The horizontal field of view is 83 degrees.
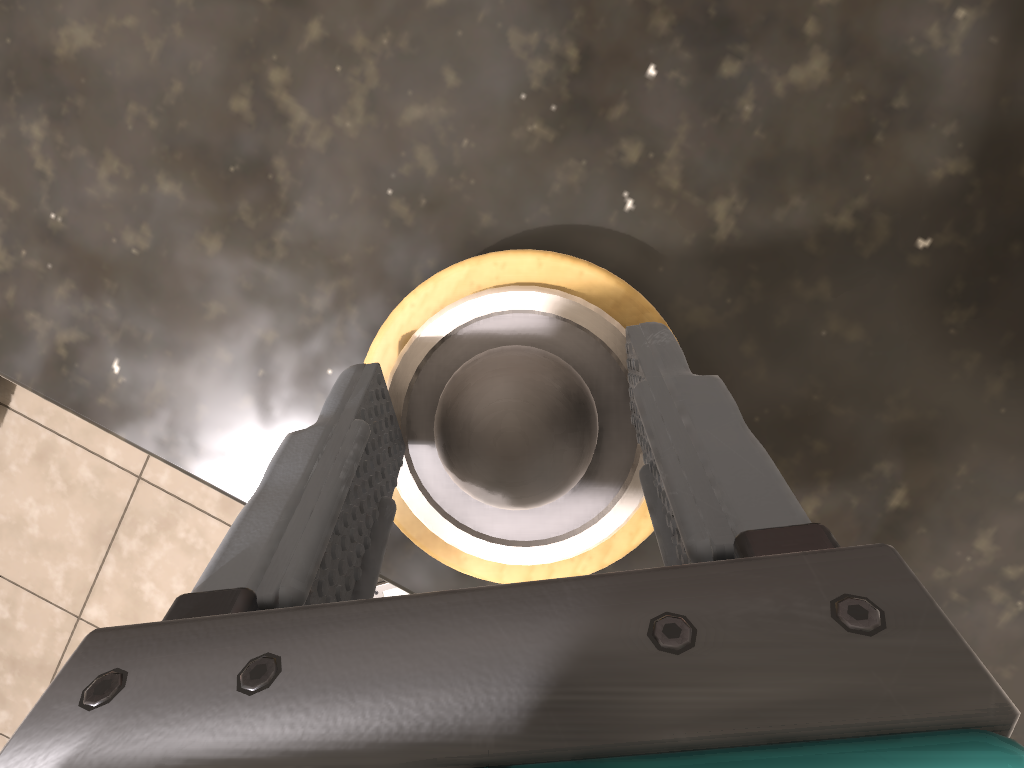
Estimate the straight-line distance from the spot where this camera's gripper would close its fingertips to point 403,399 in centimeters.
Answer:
3.2

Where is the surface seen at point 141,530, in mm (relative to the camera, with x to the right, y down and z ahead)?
(-766, 303, 1202)

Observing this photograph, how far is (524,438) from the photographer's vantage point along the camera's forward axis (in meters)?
0.145

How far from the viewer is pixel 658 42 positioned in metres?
0.174

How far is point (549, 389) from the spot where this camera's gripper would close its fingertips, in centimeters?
1.2

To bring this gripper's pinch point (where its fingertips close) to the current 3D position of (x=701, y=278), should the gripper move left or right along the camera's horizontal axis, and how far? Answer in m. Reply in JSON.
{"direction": "right", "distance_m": 0.060}

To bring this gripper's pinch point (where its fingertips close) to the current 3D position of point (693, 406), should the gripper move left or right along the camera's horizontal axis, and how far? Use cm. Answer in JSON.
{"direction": "right", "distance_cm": 3.4}

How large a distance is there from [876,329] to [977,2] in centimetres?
9.5

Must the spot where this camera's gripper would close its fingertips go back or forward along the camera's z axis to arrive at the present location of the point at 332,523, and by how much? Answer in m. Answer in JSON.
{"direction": "back", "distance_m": 0.052}

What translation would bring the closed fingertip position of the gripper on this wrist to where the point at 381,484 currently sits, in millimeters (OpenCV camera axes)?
(-30, 22, -16)

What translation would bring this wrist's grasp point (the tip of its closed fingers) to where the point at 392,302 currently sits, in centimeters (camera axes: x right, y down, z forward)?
(-3.8, -2.8, 3.7)

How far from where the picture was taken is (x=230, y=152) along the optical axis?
18.7 cm

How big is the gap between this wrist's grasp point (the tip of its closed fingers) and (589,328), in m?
0.028

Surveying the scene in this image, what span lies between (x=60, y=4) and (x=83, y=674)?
0.216 metres

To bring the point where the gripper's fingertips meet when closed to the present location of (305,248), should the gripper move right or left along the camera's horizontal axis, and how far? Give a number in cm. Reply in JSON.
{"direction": "left", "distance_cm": 6.7}

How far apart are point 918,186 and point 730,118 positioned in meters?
0.060

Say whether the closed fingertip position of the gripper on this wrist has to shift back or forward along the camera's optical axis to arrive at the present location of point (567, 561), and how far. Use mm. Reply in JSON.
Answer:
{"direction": "forward", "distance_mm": 18}

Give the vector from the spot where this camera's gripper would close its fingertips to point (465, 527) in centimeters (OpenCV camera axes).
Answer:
(-1.3, 4.0, 1.6)

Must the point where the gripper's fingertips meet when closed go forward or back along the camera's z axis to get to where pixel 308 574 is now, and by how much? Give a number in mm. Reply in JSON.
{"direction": "back", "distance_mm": 63}

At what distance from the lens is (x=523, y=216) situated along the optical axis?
0.184 m
